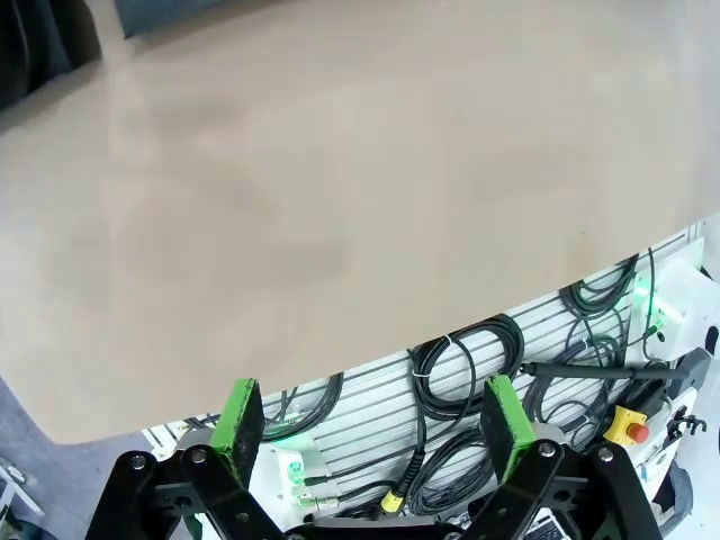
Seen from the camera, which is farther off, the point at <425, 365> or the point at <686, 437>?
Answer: point at <686, 437>
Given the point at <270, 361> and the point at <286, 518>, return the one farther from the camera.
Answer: point at <286, 518>
